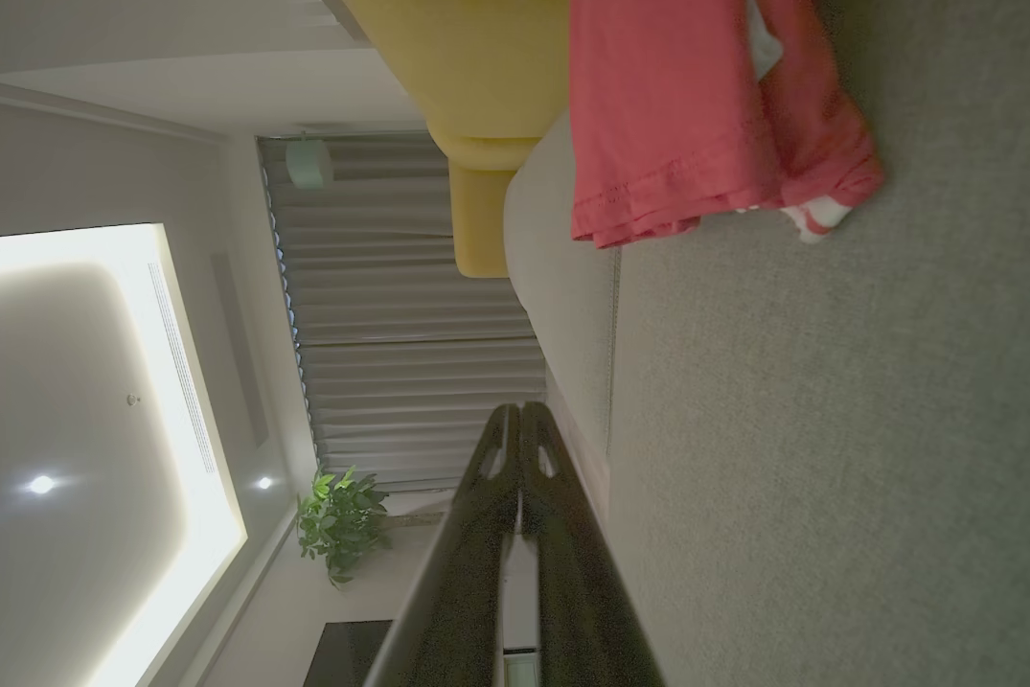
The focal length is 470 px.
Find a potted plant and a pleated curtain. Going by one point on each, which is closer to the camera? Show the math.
Potted plant: pixel (338, 519), depth ≈ 334.6 cm
Pleated curtain: pixel (409, 314), depth ≈ 380.2 cm
Comparison: 334.6 < 380.2
Closer: potted plant
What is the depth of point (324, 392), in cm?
400.5
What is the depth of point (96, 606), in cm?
232.2
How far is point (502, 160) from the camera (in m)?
1.806
